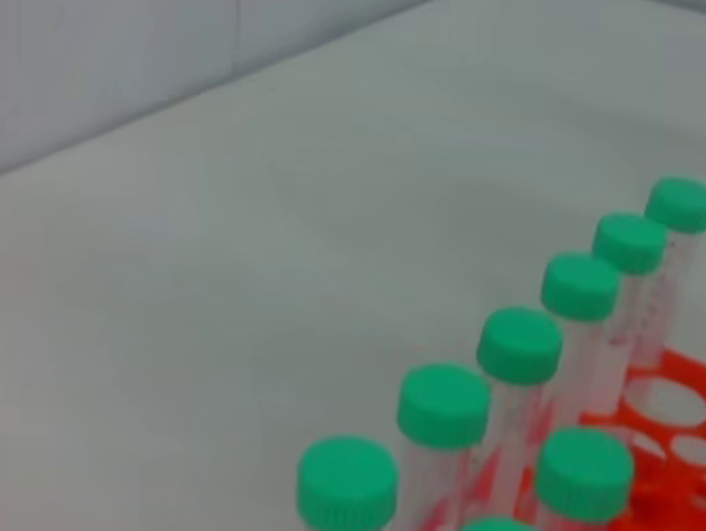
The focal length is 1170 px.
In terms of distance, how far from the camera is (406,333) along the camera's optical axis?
0.505 meters

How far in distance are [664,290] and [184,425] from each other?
0.181m

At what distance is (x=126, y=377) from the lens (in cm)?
45.7

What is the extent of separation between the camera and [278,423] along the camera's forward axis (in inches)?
17.41

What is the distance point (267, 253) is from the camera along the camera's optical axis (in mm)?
551

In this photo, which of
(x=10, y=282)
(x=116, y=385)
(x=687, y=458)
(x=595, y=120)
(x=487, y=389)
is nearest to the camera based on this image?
(x=487, y=389)

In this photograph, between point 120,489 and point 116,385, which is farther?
point 116,385

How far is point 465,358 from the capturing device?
49.4 cm

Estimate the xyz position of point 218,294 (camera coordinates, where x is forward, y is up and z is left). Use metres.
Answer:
(0.516, -0.013, 0.059)

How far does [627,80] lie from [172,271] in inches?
15.90

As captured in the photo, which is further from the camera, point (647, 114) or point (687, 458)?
point (647, 114)

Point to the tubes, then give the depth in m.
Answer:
[521, 348], 0.287 m

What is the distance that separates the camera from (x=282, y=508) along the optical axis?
0.403 meters

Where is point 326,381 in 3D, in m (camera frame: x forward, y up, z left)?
(0.470, -0.047, 0.011)

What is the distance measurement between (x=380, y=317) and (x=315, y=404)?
7.2 cm

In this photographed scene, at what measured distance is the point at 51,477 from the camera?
0.404m

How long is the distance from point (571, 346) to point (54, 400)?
208mm

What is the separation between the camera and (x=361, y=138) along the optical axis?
0.673 metres
